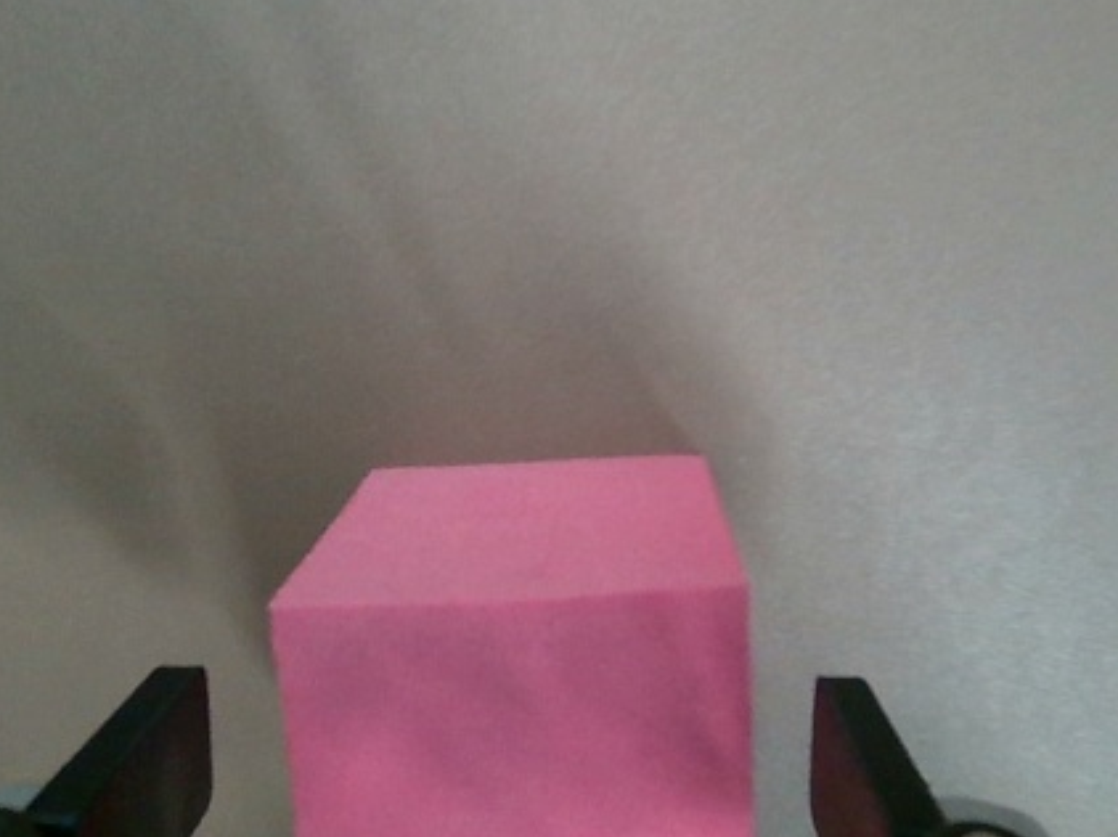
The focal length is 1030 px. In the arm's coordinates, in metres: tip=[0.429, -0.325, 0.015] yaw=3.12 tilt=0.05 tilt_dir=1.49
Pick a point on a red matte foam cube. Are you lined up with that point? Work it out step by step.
Red matte foam cube: at (517, 713)
Spot straight below the gripper: (513, 728)
Gap right in the picture ≈ 0.004 m
Gap up in the picture ≈ 0.022 m
Picture right, in the arm's axes = (cos(yaw), sin(yaw)) = (cos(3.12), sin(3.12)) = (-1.000, 0.022)
Picture up, in the arm's axes = (-sin(yaw), cos(yaw)) = (-0.022, -1.000)
Move = gap right × picture right + gap up × picture up = 0.004 × (-1.000, 0.022) + 0.022 × (-0.022, -1.000) = (-0.004, -0.022) m
New position = tip + move = (0.429, -0.325) + (-0.004, -0.022) = (0.425, -0.347) m
Distance to move = √((-0.004)² + (-0.022)²) = 0.022 m
Lined up (within 0.02 m)? 0.022 ≥ 0.02, so no
